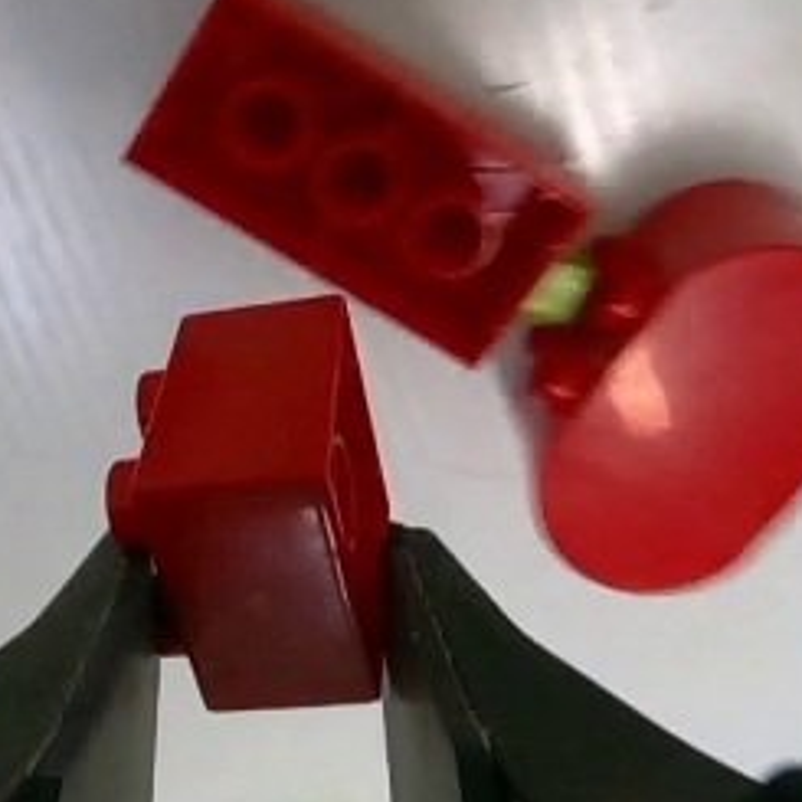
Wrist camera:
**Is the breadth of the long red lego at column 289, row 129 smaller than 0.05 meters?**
yes

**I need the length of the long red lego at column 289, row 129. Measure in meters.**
It measures roughly 0.063 meters.

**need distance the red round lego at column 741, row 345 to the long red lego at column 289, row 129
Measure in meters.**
Close to 0.073 meters.

